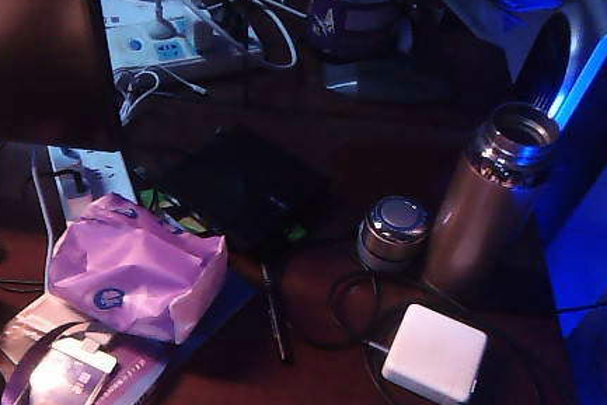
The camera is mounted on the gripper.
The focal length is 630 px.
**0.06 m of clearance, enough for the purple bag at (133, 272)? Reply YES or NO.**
NO

